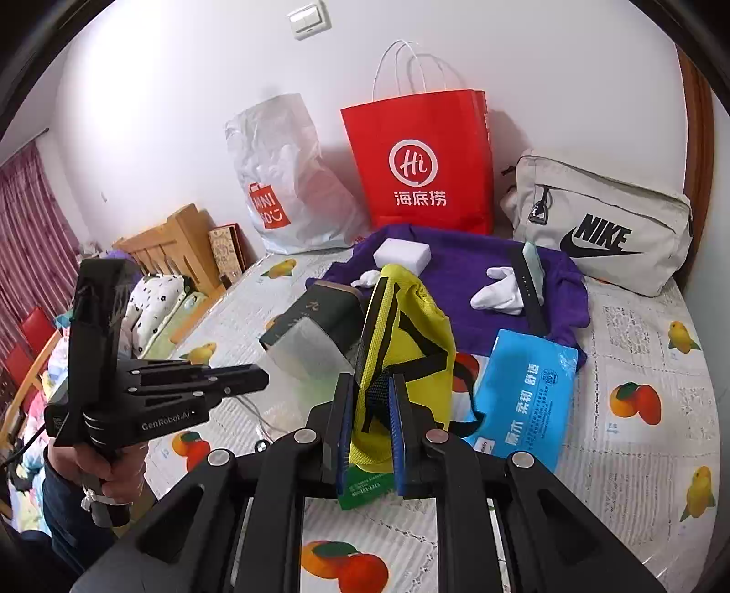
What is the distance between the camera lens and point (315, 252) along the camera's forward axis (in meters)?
0.58

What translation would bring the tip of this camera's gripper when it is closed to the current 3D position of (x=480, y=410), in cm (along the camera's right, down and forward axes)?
(8.7, 4.5, 7.6)

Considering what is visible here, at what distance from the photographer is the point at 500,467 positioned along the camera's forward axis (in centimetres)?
6.6

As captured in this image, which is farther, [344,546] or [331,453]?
[344,546]

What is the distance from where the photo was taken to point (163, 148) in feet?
2.39

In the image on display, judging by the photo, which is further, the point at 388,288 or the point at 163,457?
the point at 163,457

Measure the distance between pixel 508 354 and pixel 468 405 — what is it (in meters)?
0.07

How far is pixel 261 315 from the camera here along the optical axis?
1.524 feet

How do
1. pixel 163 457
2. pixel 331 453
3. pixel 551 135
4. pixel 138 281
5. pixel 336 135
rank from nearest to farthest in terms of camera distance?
pixel 331 453
pixel 163 457
pixel 551 135
pixel 336 135
pixel 138 281

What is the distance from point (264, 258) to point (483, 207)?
48.9cm

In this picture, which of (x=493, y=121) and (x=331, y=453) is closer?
(x=331, y=453)

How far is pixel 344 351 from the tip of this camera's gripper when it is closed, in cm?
22.3

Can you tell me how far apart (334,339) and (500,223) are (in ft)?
1.36

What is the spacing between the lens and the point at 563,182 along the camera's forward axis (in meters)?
0.32

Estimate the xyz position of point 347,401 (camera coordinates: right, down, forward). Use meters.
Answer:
(-0.009, 0.033, 0.099)

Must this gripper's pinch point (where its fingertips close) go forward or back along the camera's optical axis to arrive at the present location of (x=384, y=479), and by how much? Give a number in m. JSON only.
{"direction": "forward", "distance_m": 0.083}

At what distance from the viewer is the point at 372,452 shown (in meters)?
0.12

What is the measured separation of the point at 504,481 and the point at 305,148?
20.44 inches

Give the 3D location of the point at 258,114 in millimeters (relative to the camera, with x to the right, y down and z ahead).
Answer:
(-190, -330, 362)

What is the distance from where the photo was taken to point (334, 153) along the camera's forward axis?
0.58 meters

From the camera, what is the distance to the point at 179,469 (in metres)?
0.26

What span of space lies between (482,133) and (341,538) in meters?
0.55

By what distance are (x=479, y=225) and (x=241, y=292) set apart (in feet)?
1.57

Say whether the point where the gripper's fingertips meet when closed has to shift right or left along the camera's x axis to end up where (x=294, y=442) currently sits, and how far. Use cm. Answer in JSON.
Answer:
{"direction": "left", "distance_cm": 2.3}

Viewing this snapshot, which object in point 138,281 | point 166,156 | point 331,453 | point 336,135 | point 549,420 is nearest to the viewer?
point 331,453

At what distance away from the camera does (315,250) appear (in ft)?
1.94

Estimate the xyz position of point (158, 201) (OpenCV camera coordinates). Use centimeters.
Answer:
(-98.3, -50.1, 95.1)
